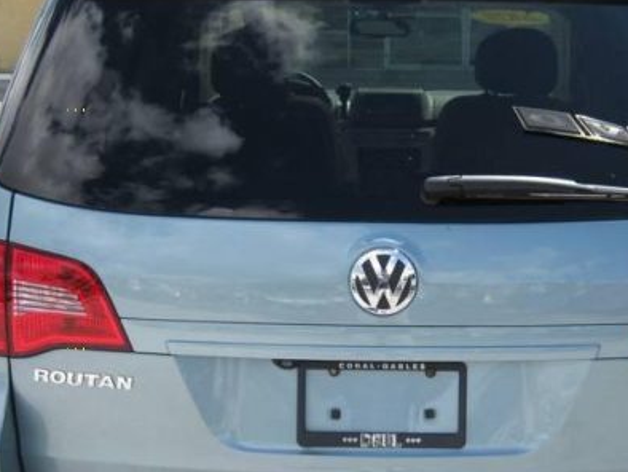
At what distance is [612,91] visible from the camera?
3278 millimetres

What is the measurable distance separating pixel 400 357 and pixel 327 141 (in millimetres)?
505

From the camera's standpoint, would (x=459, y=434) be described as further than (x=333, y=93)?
No

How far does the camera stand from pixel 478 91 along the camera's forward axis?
376 centimetres

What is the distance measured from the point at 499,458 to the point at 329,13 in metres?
1.05

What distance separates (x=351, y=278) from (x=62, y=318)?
64 cm

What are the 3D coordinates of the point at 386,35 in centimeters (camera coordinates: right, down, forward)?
(18, -48, 360)

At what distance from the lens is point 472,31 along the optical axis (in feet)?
11.9

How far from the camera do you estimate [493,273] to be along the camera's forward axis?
3069 mm

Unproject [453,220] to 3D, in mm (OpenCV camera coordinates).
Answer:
(291, -32, 3106)

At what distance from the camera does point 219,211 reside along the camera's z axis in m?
3.16

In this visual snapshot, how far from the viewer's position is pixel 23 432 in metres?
3.30

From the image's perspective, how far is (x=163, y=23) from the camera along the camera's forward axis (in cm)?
335

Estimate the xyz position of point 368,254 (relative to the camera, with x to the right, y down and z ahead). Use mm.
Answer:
(114, 38, 3078)

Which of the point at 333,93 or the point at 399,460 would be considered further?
the point at 333,93

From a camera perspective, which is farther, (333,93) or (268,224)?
(333,93)

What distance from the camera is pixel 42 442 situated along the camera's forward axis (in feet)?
10.8

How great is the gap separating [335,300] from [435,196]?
302 mm

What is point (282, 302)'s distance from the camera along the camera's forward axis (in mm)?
3092

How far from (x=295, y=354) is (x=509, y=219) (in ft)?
1.74

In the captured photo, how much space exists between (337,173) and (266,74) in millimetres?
299
